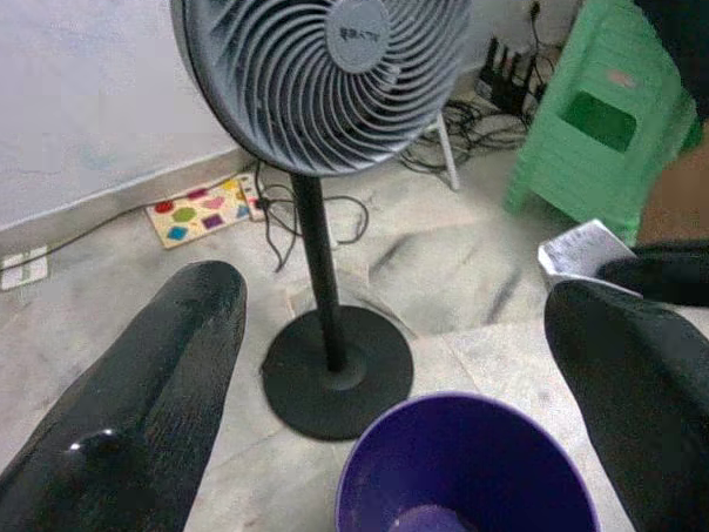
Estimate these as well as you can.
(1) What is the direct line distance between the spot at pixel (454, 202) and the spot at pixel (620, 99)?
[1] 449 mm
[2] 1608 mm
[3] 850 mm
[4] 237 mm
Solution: [1]
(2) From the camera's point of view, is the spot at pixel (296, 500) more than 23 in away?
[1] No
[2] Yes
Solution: [2]
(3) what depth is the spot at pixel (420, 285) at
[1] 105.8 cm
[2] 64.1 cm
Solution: [1]
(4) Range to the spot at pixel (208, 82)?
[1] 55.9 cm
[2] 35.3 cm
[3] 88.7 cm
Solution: [2]
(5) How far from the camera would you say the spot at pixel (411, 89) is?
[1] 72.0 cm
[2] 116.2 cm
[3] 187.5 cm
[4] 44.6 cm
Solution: [4]
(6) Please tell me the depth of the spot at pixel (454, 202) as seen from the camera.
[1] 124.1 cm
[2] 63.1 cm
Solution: [1]
